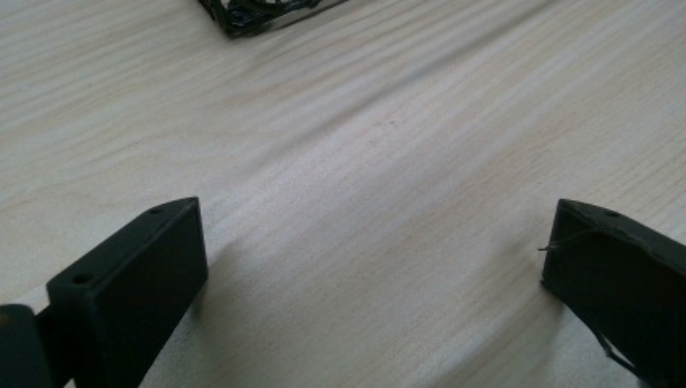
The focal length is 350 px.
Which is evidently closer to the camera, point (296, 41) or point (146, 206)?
point (146, 206)

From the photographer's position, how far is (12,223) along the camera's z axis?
0.108m

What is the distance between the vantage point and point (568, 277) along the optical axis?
7.7cm

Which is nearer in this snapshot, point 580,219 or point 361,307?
point 580,219

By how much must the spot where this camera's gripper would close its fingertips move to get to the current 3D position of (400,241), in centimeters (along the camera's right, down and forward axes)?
(0.7, 0.7, -1.0)

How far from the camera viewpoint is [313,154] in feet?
0.384

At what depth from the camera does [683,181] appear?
0.364 feet

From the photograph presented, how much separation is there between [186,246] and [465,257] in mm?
74

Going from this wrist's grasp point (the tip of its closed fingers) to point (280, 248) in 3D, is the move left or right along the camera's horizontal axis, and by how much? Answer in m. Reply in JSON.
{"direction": "left", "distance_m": 0.028}

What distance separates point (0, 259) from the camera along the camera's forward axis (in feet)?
0.337

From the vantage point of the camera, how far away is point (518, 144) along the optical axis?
118 millimetres

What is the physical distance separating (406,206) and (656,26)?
0.132 m

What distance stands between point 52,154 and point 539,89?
173mm

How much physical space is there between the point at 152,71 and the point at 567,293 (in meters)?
0.155

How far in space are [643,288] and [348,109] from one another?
0.094m

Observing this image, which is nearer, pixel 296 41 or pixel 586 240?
pixel 586 240

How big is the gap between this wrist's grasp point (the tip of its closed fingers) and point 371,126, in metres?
0.032

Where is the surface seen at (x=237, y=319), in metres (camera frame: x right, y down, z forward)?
(-0.029, 0.034, 0.095)

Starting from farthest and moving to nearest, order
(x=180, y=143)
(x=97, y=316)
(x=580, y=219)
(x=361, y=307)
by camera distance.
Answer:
(x=180, y=143)
(x=361, y=307)
(x=580, y=219)
(x=97, y=316)

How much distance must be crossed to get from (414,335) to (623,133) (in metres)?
0.100

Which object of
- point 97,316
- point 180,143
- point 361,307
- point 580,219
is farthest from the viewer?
point 180,143

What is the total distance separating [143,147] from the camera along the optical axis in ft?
0.391

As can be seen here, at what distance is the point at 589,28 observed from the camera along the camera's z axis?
5.55 inches

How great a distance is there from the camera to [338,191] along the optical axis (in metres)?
0.111

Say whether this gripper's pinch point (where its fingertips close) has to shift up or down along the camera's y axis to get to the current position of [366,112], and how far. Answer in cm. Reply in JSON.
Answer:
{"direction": "up", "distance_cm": 3.6}

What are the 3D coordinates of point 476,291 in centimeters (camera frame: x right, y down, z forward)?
(3.7, 2.7, 9.7)

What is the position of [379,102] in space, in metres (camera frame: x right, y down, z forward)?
(0.013, -0.033, 0.126)
